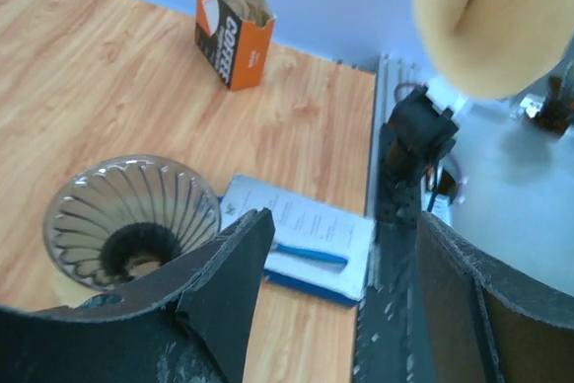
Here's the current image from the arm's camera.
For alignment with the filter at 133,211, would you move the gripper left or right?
left

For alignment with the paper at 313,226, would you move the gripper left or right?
left

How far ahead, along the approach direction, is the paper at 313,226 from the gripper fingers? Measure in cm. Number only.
19.5

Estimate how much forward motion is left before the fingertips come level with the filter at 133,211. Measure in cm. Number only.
10.3

